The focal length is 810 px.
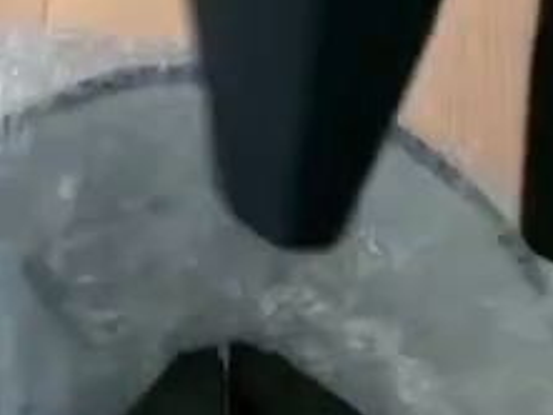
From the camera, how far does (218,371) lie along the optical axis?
0.309 ft

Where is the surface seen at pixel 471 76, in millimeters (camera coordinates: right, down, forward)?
(51, -35, 230)

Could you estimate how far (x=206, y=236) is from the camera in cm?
11.6

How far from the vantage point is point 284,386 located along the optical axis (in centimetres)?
8.9

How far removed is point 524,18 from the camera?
0.785 feet

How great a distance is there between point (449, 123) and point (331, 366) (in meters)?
0.122

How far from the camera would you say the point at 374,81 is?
66mm

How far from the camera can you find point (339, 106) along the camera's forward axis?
0.218 feet

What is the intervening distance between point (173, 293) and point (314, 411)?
3.7cm

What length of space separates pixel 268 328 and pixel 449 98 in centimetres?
12.8

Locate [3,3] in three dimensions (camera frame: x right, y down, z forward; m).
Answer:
(-0.066, -0.050, 0.193)

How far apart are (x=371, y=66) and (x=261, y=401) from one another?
3.9 centimetres

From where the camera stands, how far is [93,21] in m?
0.199

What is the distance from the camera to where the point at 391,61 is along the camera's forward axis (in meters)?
0.065

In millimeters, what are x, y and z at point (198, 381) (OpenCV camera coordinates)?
(-9, 19, 89)

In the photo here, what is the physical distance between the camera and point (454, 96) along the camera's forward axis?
0.227m
